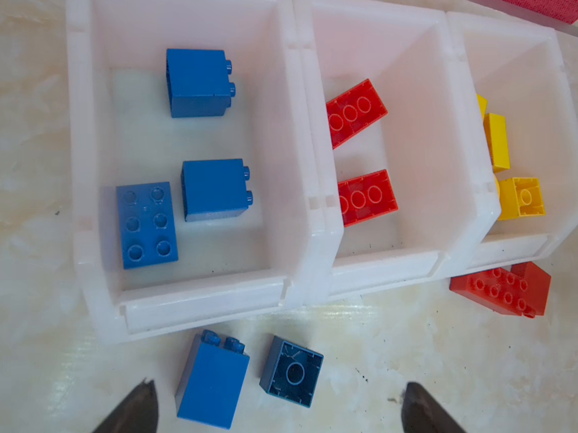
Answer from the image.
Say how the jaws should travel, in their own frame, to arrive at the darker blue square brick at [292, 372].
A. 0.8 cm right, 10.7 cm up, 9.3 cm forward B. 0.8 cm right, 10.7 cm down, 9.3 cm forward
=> B
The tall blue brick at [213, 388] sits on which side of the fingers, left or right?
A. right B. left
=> B
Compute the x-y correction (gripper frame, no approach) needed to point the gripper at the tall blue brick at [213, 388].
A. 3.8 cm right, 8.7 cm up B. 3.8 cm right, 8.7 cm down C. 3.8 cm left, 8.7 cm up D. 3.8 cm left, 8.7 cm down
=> D
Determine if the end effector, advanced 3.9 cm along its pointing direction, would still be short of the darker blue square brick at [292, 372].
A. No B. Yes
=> B
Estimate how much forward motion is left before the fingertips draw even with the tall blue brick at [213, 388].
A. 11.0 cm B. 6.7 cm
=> B
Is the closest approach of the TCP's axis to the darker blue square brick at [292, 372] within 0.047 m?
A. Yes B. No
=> B
